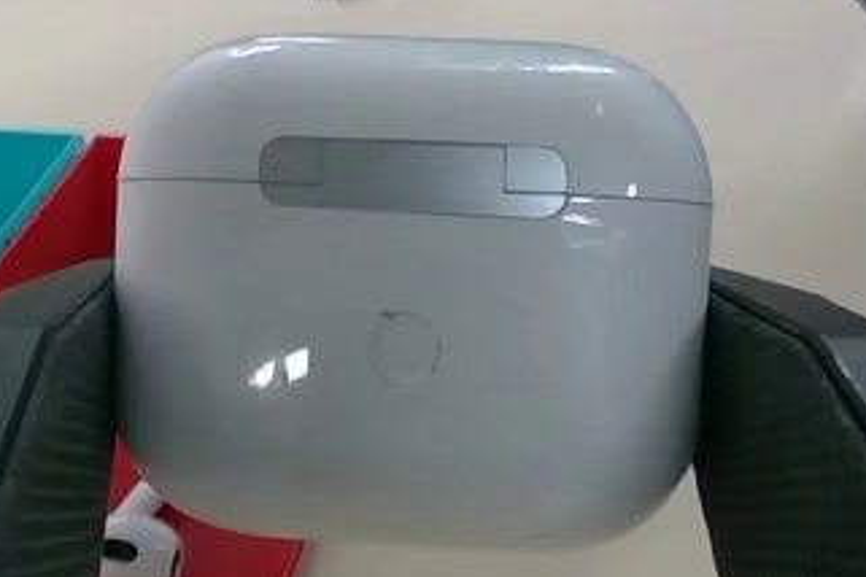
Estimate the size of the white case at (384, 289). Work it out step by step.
True span ≈ 5.2 cm
Endpoints: (116, 279), (704, 302)
Span in pixels = √((704 - 116)² + (302 - 279)²) = 588 px
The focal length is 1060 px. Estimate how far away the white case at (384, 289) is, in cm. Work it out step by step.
Depth = focal length · true span / span in pixels = 1060 · 5.2 / 588 = 9.4 cm
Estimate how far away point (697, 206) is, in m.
0.090
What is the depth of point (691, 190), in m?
0.089
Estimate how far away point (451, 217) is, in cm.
8.9
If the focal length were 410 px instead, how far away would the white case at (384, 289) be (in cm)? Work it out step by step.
Depth = focal length · true span / span in pixels = 410 · 5.2 / 588 = 3.6 cm
